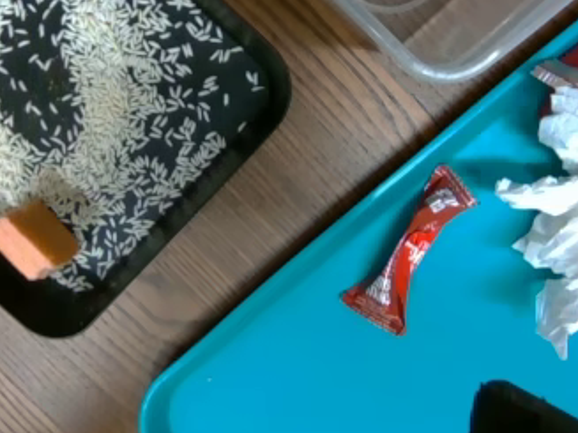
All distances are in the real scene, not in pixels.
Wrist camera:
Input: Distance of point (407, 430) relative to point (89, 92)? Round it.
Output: 0.26 m.
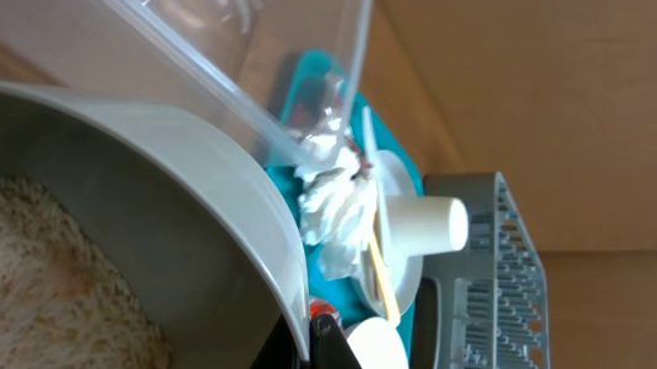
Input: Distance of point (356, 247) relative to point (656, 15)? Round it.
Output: 0.49 m.
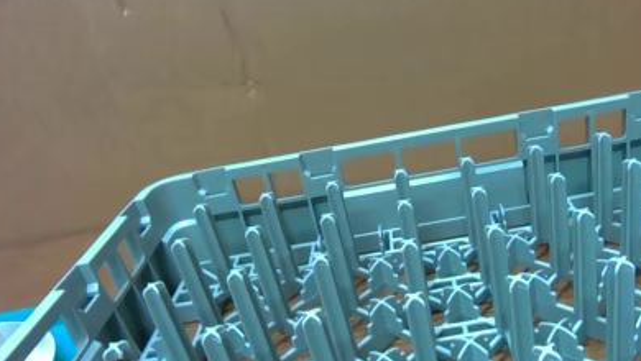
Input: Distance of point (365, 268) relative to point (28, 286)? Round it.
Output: 0.37 m.
